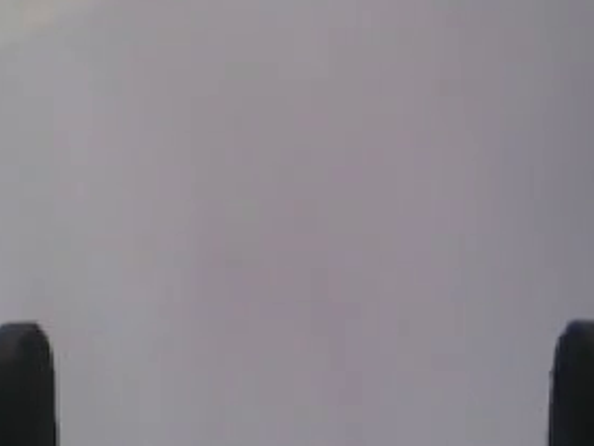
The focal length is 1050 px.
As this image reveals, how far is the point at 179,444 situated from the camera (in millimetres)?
179

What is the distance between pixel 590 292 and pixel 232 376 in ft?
0.204

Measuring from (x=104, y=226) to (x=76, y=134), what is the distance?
0.016m

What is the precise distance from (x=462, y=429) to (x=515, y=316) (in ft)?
0.069

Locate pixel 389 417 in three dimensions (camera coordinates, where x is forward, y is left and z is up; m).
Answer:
(0.181, -0.015, -0.032)

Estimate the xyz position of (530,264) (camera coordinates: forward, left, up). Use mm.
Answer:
(181, -40, -7)

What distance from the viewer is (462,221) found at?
17.9cm

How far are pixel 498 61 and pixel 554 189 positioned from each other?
24 mm

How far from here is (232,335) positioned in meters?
0.178

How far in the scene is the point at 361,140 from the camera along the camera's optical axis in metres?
0.177

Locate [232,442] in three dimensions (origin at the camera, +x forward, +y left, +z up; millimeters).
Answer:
(180, 11, -36)

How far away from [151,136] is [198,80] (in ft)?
0.040

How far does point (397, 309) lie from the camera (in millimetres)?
180

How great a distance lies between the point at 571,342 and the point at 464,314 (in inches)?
2.69

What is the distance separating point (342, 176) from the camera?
0.177 m

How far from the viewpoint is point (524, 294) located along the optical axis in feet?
0.595

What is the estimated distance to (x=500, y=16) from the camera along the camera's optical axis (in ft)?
0.578

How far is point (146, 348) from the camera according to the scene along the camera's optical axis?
177mm
